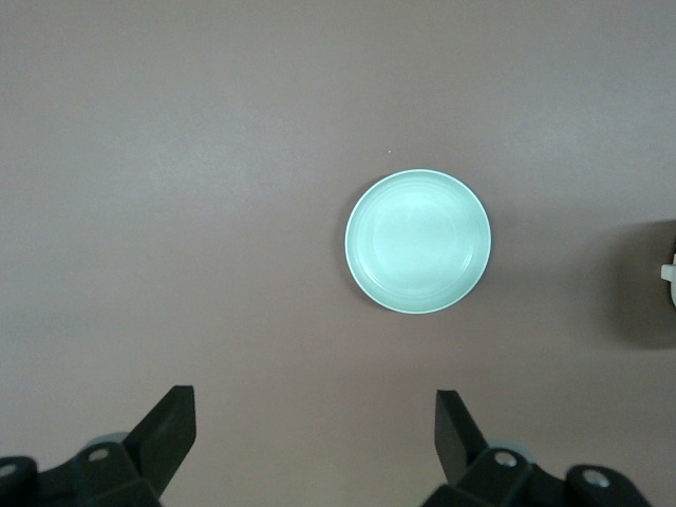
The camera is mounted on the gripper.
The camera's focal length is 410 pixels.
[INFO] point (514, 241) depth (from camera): 53.5 centimeters
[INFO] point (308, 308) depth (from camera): 55.9 centimeters
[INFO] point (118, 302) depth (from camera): 56.7 centimeters
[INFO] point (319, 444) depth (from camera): 58.3 centimeters
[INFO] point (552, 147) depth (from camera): 51.6 centimeters
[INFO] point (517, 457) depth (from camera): 9.7 centimeters
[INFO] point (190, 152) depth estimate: 53.4 centimeters
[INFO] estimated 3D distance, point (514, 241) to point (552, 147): 12.6 centimeters
